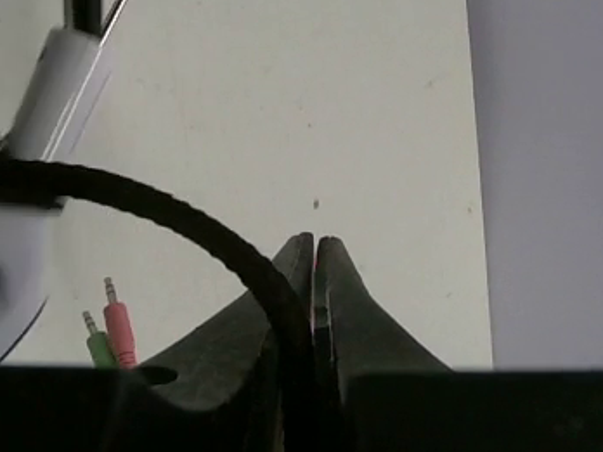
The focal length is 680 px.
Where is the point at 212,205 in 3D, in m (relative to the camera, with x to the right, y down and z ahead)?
(-0.054, -0.013, 0.417)

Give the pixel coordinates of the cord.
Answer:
(186, 227)

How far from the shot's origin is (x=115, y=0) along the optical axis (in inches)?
13.94

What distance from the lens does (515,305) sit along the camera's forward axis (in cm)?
65.7

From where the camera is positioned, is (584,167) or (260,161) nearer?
(260,161)

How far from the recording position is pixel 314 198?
478 millimetres

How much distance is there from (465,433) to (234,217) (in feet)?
1.315

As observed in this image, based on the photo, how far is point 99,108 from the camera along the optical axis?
0.358 metres

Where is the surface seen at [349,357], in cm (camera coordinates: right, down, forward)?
(0.6, 1.6, 8.2)

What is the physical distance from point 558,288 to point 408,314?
15.5cm

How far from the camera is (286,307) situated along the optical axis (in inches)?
3.87

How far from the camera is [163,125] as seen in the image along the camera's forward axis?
1.269ft

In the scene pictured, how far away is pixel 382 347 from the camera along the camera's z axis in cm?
8.6

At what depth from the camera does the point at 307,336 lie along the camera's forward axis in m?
0.091

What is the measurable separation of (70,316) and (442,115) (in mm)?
349

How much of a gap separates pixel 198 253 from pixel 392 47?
0.745ft

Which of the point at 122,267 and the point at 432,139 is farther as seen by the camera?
the point at 432,139

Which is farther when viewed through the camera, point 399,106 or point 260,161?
point 399,106
